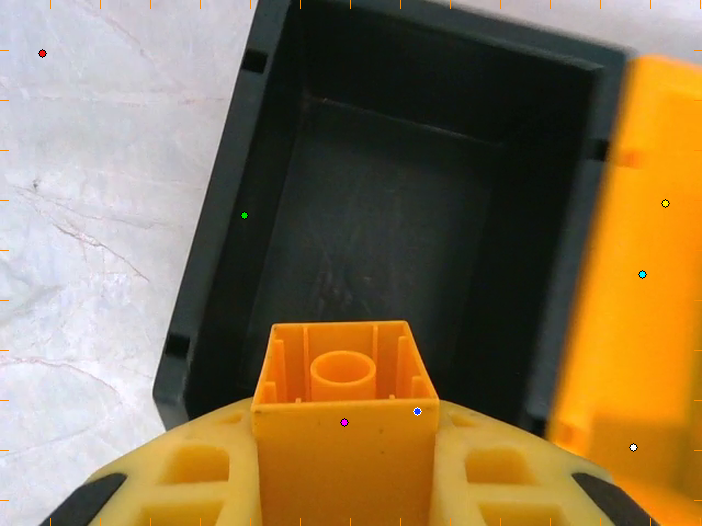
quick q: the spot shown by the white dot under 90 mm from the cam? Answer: no
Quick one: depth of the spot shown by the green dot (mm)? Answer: approx. 148 mm
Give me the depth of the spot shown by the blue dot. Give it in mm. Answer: approx. 69 mm
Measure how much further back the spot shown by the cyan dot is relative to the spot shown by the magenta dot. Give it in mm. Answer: approx. 144 mm
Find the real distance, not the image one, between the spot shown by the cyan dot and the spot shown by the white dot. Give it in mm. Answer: approx. 85 mm
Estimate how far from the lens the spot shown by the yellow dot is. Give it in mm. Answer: approx. 209 mm
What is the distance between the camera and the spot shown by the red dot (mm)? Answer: approx. 205 mm
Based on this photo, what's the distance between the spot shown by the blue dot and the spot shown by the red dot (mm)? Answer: approx. 243 mm
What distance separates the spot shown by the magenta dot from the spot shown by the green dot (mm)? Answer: approx. 97 mm
